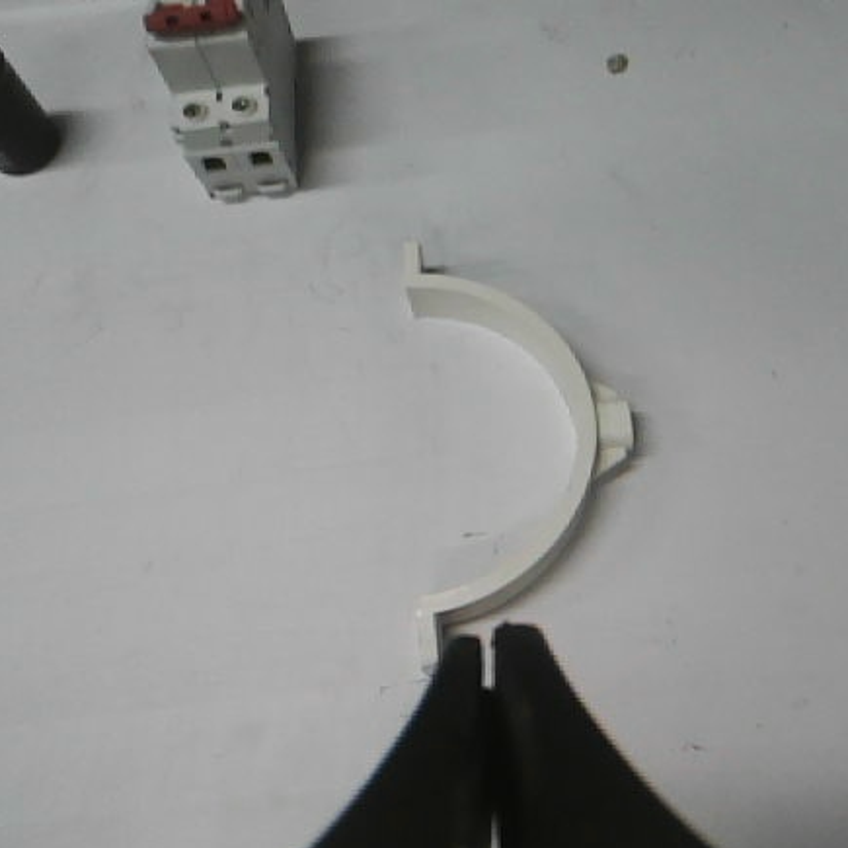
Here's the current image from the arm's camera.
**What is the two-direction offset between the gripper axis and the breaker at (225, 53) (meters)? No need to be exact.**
Shift 0.09 meters left and 0.08 meters up.

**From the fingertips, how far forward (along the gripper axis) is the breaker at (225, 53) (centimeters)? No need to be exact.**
Around 26 centimeters to go.

